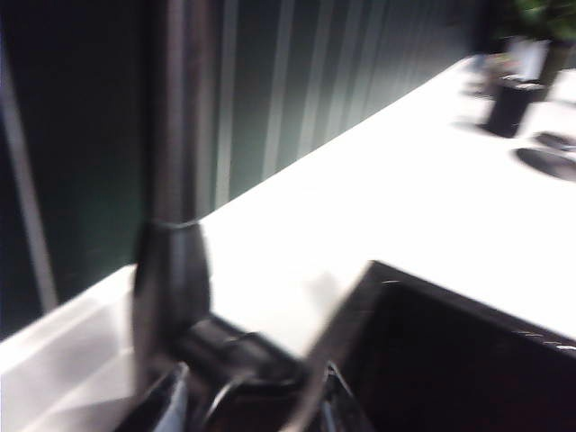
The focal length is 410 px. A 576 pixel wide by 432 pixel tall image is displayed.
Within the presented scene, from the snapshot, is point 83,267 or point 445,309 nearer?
point 83,267

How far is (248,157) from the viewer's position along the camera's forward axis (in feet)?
1.201

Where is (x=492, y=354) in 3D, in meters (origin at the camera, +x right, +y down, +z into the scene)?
(0.175, 0.121, 0.364)

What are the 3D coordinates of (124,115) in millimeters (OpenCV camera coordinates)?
(-97, -58, 233)

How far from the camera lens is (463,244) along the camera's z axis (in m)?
0.465

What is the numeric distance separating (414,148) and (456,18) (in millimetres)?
437

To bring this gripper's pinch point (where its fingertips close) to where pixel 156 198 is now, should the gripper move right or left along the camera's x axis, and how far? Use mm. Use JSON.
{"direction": "left", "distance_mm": 46}

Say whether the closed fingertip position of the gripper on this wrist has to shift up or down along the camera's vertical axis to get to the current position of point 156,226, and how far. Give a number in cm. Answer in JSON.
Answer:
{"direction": "up", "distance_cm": 3.4}

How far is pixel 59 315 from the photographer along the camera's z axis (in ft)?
0.761

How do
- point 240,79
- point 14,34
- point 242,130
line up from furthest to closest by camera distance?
point 242,130 → point 240,79 → point 14,34

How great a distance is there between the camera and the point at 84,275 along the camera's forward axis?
0.243m

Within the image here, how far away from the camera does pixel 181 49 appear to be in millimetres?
142

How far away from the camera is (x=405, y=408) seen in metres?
0.428

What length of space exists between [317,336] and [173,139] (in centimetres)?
21.3

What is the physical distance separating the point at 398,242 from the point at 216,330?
0.294 m

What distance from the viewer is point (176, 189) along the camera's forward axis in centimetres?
16.2

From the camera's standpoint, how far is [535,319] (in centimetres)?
36.7

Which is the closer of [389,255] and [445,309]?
[445,309]

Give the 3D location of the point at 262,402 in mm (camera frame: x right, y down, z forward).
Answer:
(-14, 79, 174)

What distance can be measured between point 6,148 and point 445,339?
1.187 ft

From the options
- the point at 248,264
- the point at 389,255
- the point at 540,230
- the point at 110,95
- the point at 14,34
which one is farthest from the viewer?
the point at 540,230

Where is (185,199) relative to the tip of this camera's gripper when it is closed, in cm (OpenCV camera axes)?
(-3.5, -4.5, 7.1)

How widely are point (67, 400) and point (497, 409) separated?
0.358 meters

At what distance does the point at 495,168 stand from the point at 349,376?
0.490 m

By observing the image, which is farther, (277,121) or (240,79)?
(277,121)

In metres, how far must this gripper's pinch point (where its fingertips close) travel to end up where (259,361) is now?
0.093

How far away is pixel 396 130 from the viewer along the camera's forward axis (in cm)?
75.3
